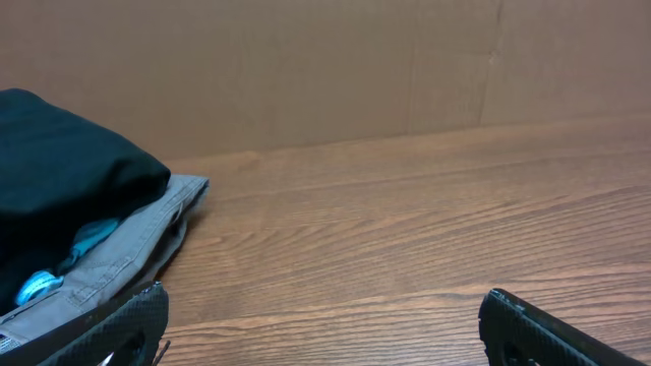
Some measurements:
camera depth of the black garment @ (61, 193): 249 mm.
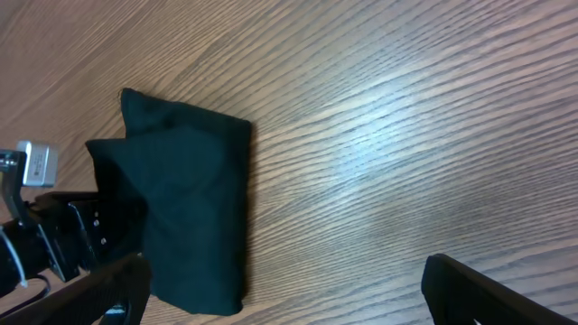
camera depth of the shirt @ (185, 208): 303 mm.
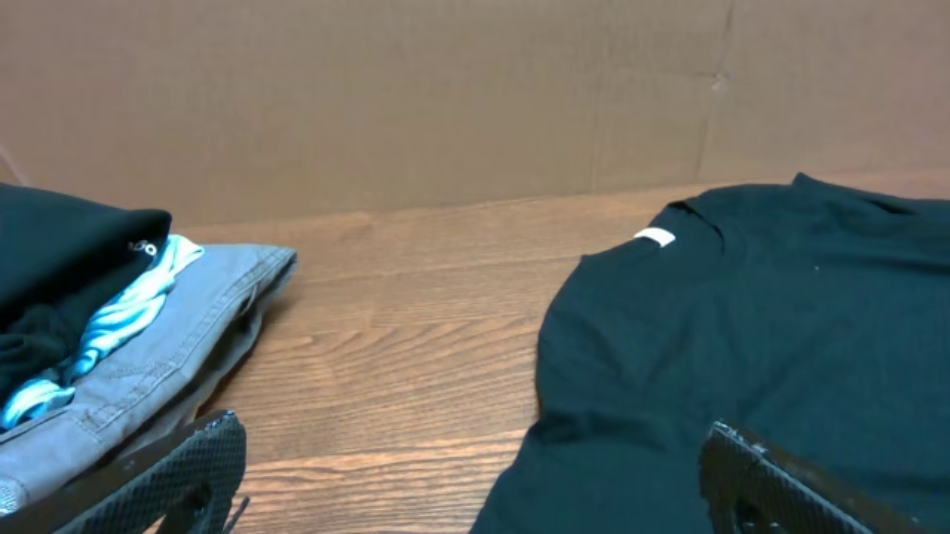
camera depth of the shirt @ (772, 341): 364 mm.
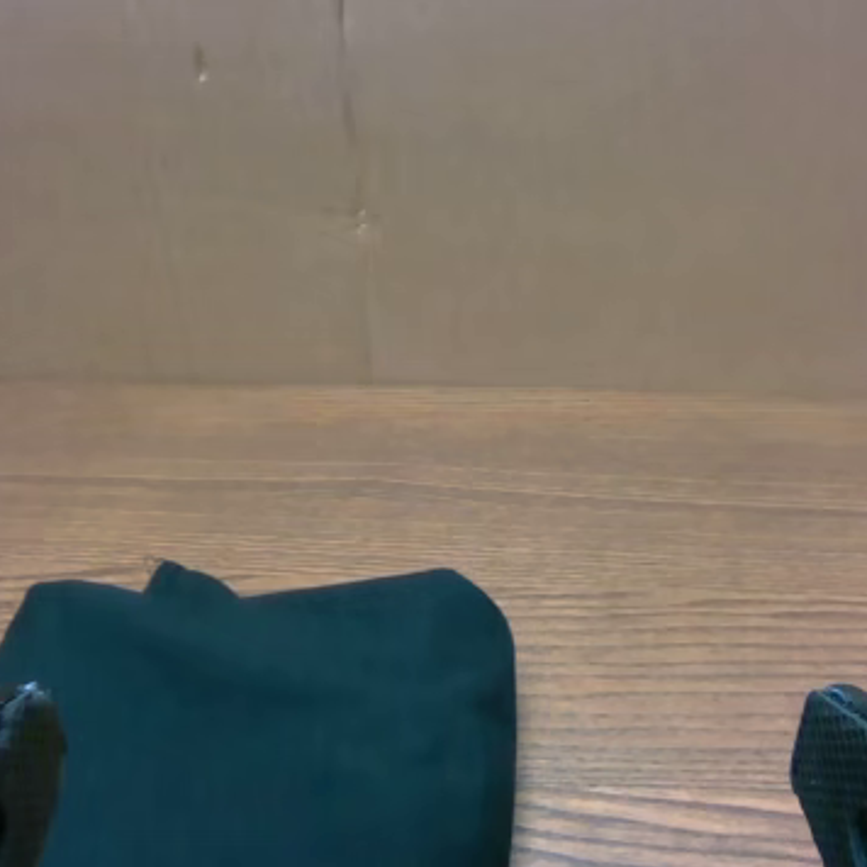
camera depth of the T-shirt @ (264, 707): 263 mm.
